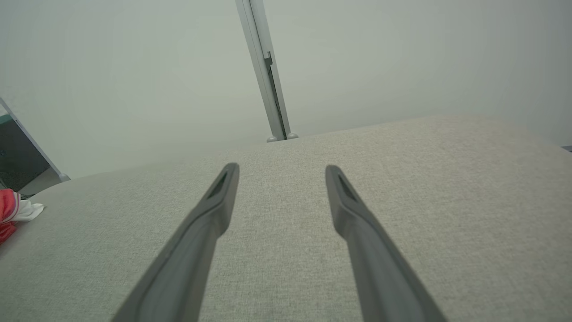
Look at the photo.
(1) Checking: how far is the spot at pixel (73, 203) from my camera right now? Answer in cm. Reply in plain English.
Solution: The spot at pixel (73, 203) sits about 39.3 cm away.
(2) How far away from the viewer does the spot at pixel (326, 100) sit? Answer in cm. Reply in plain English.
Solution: 66.5 cm.
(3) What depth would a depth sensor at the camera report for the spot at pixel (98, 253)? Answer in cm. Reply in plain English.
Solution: Roughly 25.8 cm.
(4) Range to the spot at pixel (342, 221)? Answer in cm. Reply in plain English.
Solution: 8.2 cm from the camera.
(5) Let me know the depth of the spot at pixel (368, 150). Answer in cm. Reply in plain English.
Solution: Approximately 33.2 cm.
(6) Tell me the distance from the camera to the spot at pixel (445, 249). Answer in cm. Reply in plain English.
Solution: 18.0 cm or so.
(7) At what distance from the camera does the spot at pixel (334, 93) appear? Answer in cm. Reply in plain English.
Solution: About 65.1 cm from the camera.
